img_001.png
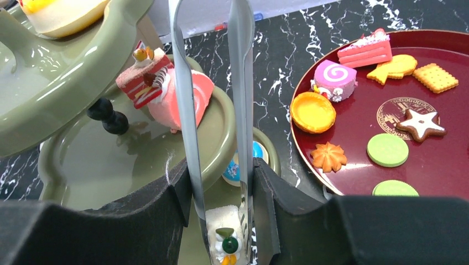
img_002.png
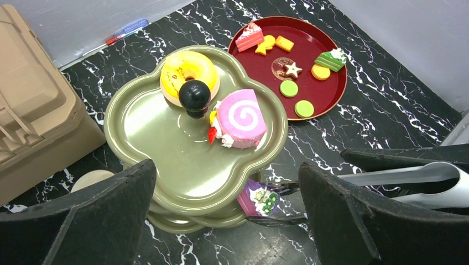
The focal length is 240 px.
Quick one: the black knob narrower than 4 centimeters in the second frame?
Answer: Yes.
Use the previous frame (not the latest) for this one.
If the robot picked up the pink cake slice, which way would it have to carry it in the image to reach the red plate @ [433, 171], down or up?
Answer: Down.
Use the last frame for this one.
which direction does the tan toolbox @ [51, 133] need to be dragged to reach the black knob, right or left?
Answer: Right.
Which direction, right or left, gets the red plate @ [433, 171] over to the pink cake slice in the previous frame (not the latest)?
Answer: Left.
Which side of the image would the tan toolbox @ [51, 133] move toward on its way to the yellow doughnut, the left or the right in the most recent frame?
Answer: Right.
